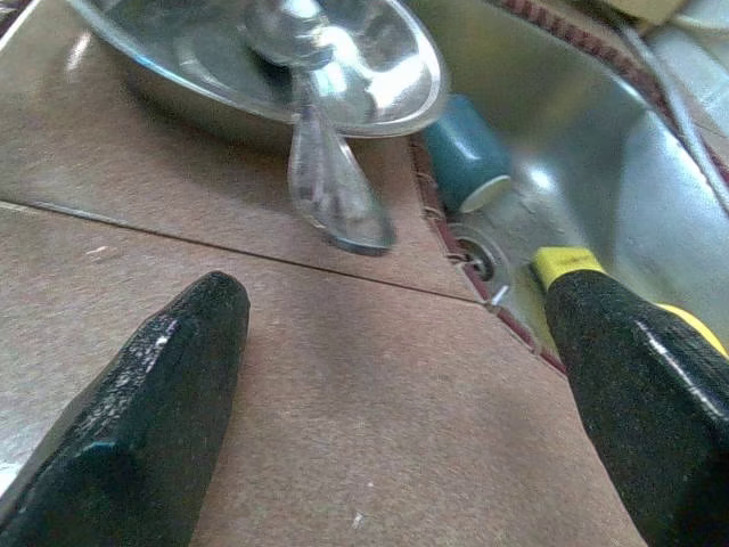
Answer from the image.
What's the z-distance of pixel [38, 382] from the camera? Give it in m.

0.089

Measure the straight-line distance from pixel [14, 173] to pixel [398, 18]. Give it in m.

0.166

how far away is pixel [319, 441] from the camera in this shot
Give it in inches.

4.2

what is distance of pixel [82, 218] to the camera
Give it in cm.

11.2

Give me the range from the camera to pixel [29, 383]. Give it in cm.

8.8

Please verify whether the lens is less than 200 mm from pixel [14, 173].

Yes

